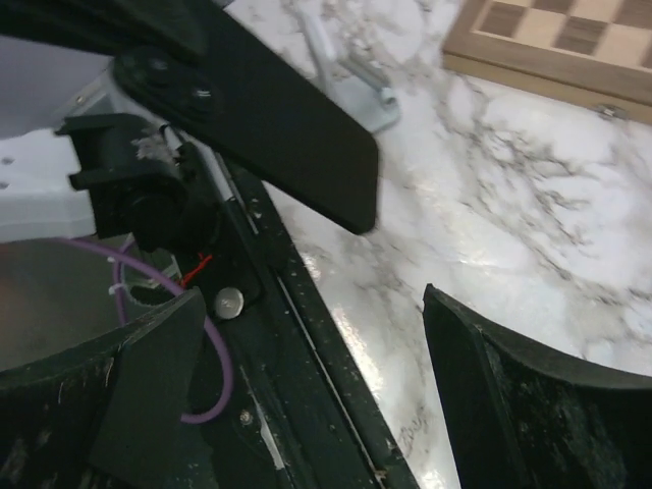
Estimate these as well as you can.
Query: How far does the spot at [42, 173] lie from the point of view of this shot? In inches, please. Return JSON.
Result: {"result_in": 9.8}
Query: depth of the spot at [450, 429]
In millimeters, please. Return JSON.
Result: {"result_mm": 117}
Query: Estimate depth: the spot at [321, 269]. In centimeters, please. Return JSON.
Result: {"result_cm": 35.6}
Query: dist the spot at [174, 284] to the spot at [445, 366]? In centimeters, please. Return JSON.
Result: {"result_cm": 22.7}
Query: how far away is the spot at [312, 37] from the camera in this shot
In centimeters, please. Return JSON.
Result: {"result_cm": 28.4}
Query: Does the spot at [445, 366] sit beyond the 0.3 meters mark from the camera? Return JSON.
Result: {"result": false}
